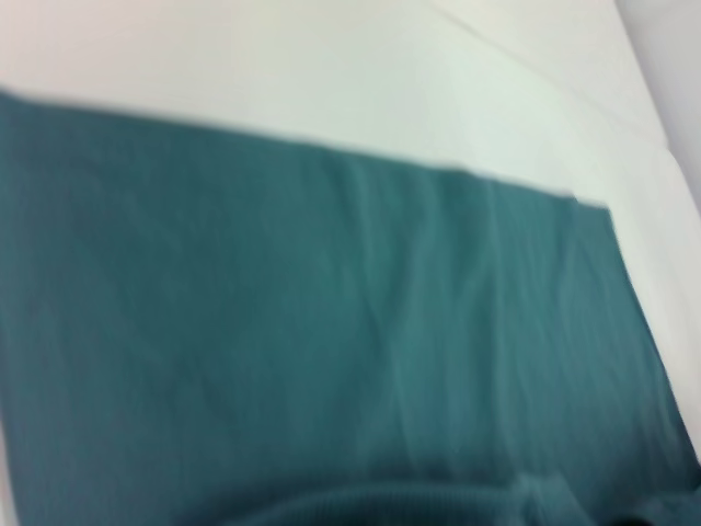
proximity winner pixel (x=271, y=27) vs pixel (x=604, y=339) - Pixel (x=271, y=27).
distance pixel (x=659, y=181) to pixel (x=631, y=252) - 21.1 centimeters.
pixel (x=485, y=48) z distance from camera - 55.4 centimeters.
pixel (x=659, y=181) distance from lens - 79.2 centimeters.
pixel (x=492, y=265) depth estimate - 41.4 centimeters.
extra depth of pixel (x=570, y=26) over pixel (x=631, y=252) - 12.6 centimeters.
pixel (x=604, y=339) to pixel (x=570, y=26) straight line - 41.4 centimeters.
